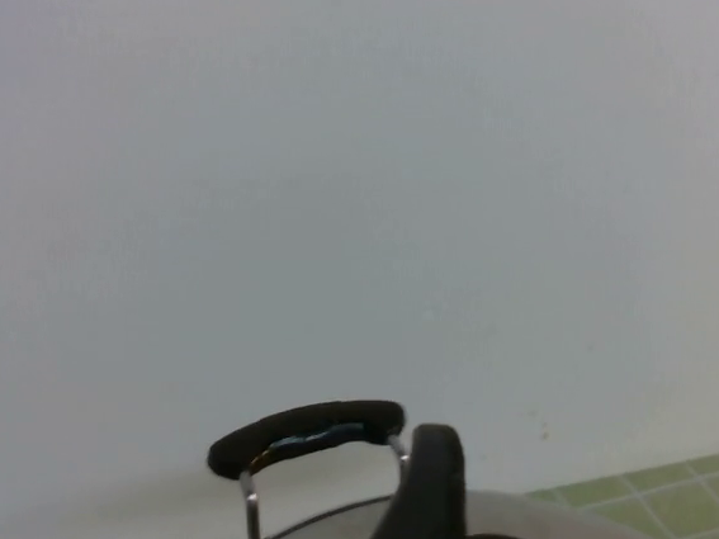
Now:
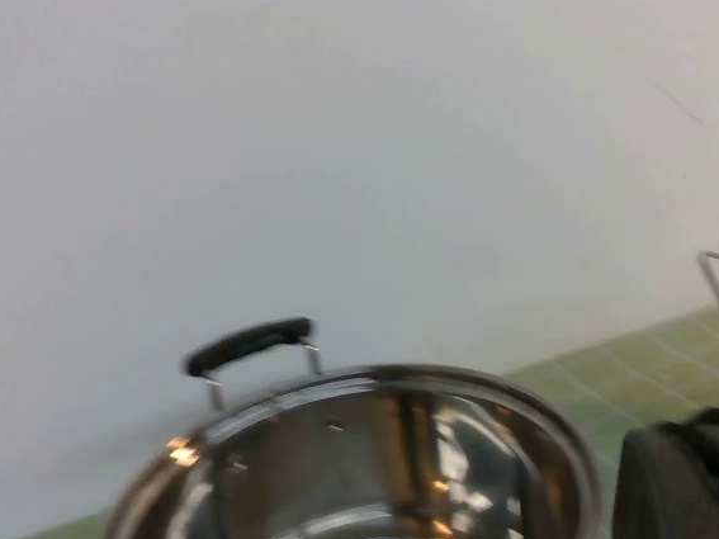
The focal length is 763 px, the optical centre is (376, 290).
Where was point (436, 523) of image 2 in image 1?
out of view
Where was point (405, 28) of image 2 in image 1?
[565, 41]
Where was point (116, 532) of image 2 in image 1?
out of view
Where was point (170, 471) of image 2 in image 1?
out of view
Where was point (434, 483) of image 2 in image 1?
out of view
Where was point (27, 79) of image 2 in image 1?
[39, 38]
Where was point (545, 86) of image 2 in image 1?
out of view
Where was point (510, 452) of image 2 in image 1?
out of view
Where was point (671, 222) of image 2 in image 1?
out of view
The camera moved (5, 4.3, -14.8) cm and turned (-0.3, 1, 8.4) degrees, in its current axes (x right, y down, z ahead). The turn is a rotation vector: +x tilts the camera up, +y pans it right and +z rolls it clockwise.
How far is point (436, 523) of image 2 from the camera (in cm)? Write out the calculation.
In image 1: out of view, so can't triangulate
Depth by eye ≈ 48.7 cm
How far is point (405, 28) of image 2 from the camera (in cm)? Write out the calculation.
In image 1: (565, 41)
Lens distortion: small
Corrected for the turn = (565, 41) rotated by (0.3, -1, -8.4) degrees = (513, 14)
Shift in x = 513 - 405 = 108 px
Pixels from centre = 513 - 376 = 137 px
Depth = (focal length * move right - pixels from centre * move ahead) / shift = (763 * 5 - 137 * (-14.8)) / 108 = (3815 - (-2027.6)) / 108 = 5842.6 / 108 = 54.1 cm
